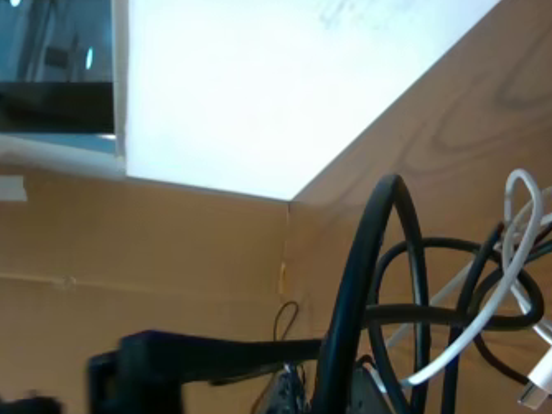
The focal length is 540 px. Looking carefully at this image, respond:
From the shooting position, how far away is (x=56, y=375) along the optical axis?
990 mm

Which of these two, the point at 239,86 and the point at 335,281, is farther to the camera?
the point at 335,281

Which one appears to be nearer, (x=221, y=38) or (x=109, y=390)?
(x=109, y=390)

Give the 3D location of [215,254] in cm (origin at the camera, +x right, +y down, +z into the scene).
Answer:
(-12.5, 10.0, 112.3)

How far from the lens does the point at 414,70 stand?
64.9cm

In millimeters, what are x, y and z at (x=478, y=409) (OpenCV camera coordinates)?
(180, 179, 457)

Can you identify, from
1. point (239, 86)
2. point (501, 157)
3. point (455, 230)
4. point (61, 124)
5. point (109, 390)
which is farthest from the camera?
point (61, 124)

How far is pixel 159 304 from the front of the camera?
1.069 metres

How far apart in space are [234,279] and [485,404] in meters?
0.723

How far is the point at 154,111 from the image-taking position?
0.832 metres

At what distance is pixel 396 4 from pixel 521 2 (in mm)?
120

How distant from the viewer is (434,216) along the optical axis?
0.581 m

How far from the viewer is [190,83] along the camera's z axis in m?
0.736

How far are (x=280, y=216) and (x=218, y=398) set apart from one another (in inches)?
15.66

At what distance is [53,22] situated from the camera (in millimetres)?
719

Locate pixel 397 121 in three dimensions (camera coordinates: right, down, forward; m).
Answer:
(0.164, -0.114, 0.708)

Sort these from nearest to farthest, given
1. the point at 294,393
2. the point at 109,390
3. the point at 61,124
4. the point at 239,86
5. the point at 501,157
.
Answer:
the point at 294,393, the point at 109,390, the point at 501,157, the point at 239,86, the point at 61,124

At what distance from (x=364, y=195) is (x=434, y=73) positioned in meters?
0.215

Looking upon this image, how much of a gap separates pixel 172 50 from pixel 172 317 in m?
0.579

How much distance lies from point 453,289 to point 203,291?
0.669 metres

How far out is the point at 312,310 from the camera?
0.924 metres

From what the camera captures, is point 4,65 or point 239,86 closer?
point 239,86

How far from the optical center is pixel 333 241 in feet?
2.870
